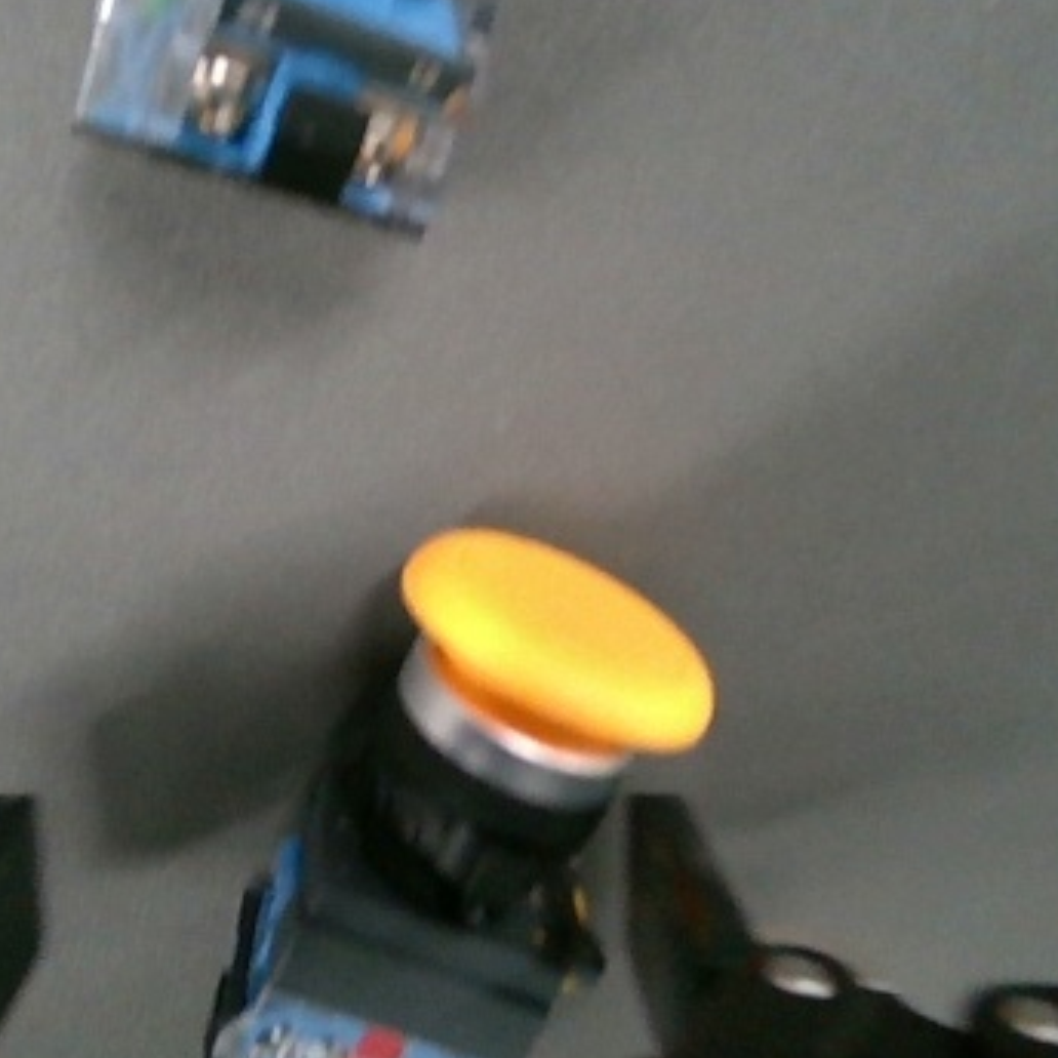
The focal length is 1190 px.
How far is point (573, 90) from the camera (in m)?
0.144
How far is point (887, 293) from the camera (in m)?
0.152
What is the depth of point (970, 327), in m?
0.153
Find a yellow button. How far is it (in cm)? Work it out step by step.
Location: (545, 641)
Endpoints: (403, 571), (706, 723)
Apparent size = √((706 - 403)² + (723 - 571)²) = 339 px
Physical size ≈ 3.9 cm
Depth = focal length × physical size / apparent size = 1190 × 3.9 / 339 = 13.7 cm
